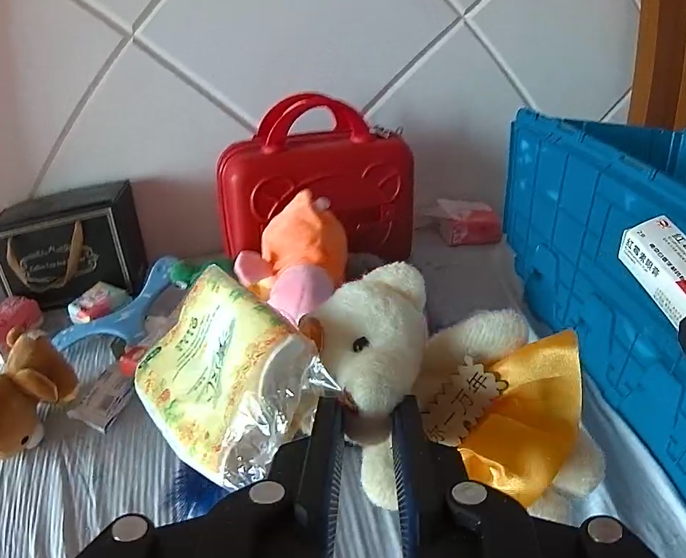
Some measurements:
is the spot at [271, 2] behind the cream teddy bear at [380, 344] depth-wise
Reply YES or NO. YES
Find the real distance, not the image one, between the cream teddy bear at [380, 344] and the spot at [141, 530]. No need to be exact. 3 inches
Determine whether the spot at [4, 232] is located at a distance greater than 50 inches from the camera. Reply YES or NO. NO
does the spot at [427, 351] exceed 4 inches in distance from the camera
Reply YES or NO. YES
